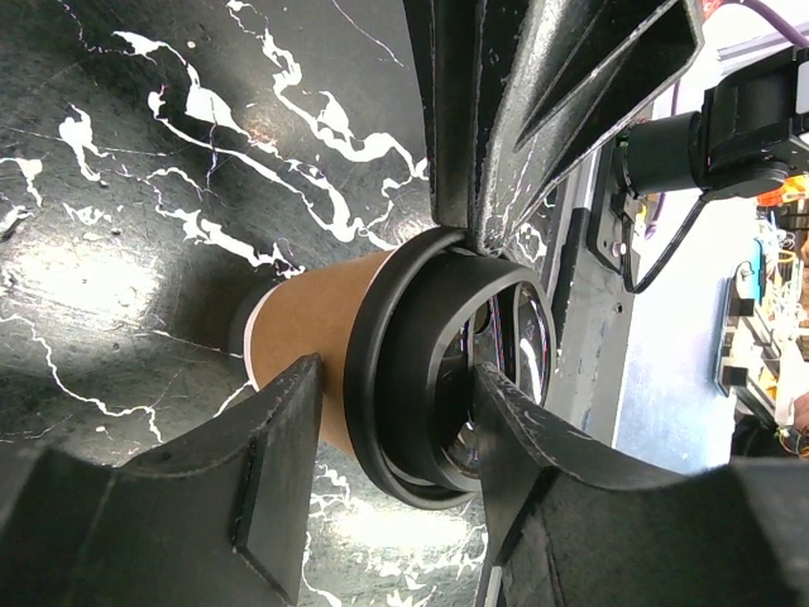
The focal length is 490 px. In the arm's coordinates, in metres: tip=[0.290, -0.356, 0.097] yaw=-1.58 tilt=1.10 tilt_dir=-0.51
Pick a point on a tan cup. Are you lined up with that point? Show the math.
Tan cup: at (305, 316)
Where the gripper would land if lowered straight down: (399, 372)
Error right in the picture ≈ -0.013 m
Error up in the picture ≈ 0.017 m
Picture right, in the arm's axes = (cos(yaw), sin(yaw)) = (cos(-1.58), sin(-1.58)) = (-0.009, -1.000)
Picture up, in the arm's axes = (-sin(yaw), cos(yaw)) = (1.000, -0.009)
Move = error right * picture right + error up * picture up = -0.013 * (-0.009, -1.000) + 0.017 * (1.000, -0.009) = (0.017, 0.013) m
Goal = tip + move = (0.290, -0.356) + (0.017, 0.013) = (0.307, -0.343) m
Distance to move = sqrt(0.017^2 + 0.013^2) = 0.021 m
Lined up (within 0.02 m)? 0.021 >= 0.02, so no
